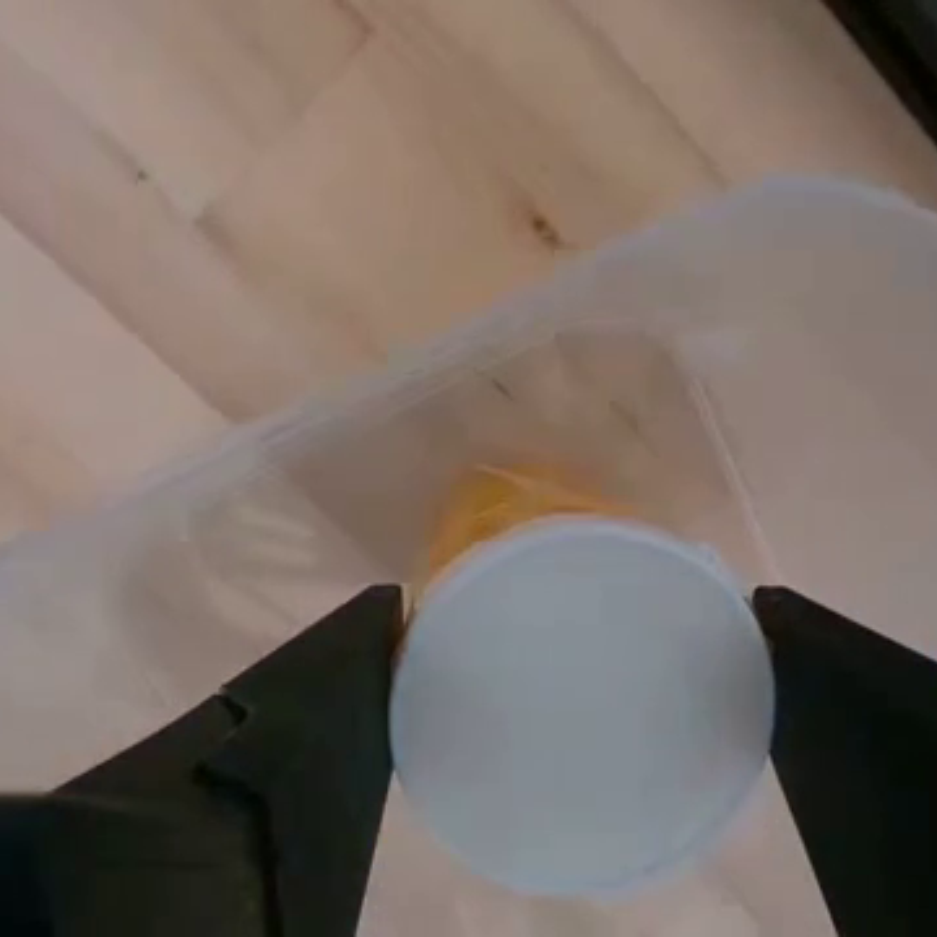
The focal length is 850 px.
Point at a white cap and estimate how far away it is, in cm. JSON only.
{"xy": [576, 704], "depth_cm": 9.3}
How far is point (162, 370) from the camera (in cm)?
15.5
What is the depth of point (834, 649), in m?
0.09
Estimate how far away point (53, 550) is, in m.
0.16
